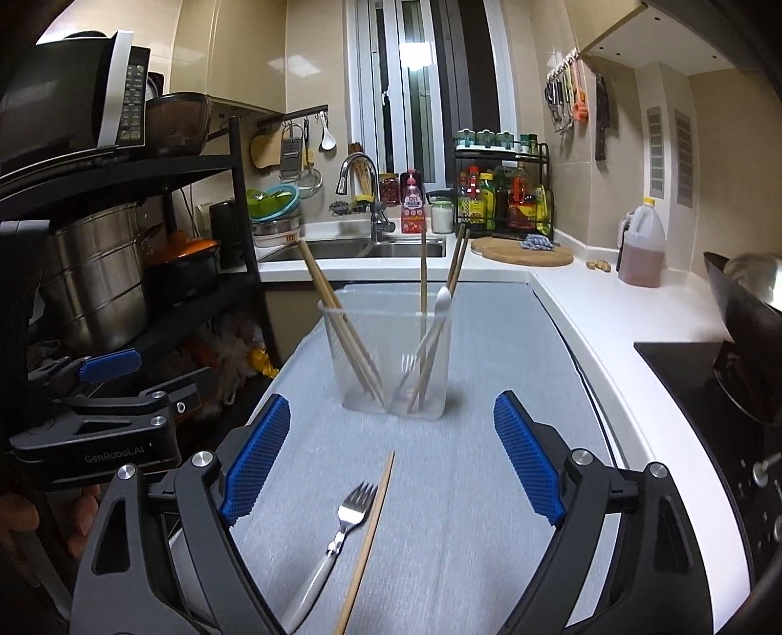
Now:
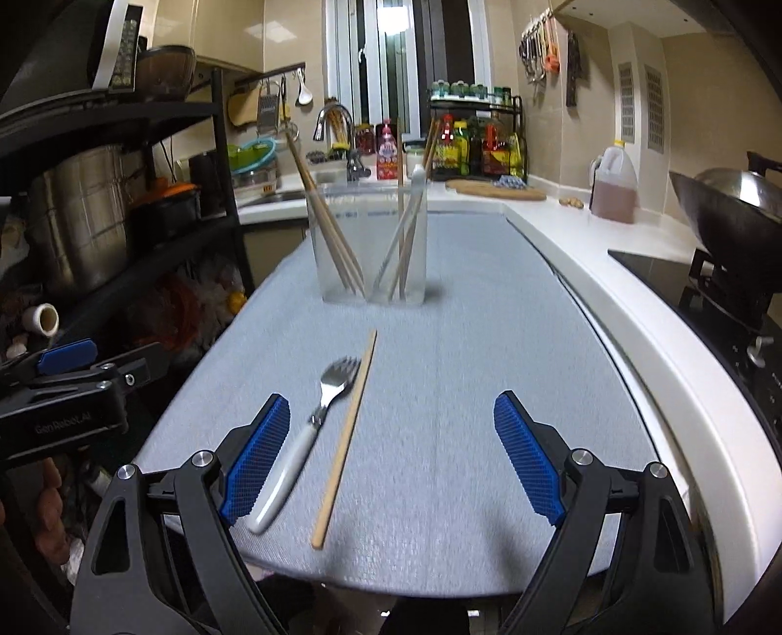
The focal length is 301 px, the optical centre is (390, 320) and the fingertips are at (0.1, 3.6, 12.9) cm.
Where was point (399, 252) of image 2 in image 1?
[420, 368]
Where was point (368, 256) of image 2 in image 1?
[388, 354]
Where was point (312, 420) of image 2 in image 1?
[329, 551]
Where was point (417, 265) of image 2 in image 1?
[439, 370]
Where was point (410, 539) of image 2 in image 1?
out of view
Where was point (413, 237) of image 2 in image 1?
[435, 354]
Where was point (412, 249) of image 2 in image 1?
[433, 364]
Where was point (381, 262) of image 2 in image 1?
[401, 371]
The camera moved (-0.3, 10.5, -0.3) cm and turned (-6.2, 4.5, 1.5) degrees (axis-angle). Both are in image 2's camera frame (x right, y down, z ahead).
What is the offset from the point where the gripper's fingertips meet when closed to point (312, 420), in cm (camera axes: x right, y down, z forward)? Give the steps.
Same point in image 1: (329, 551)
Lens distortion: too large to triangulate
Estimated depth ≈ 22.9 cm
Right of the camera ≈ -6.4 cm
Down from the camera ≈ 8.2 cm
From the fingertips = (right, down, depth) − fingertips = (-6.4, 8.2, 22.9) − (0.1, 3.6, 12.9) = (-6.5, 4.6, 10.0) cm
Between the fingers? no
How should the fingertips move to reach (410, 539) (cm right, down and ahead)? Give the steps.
Same point in image 1: out of view, so can't triangulate
Estimated depth ≈ 15.0 cm
Right of the camera ≈ 1.2 cm
Down from the camera ≈ 13.7 cm
From the fingertips = (right, down, depth) − fingertips = (1.2, 13.7, 15.0) − (0.1, 3.6, 12.9) = (1.1, 10.1, 2.1) cm
Between the fingers? no
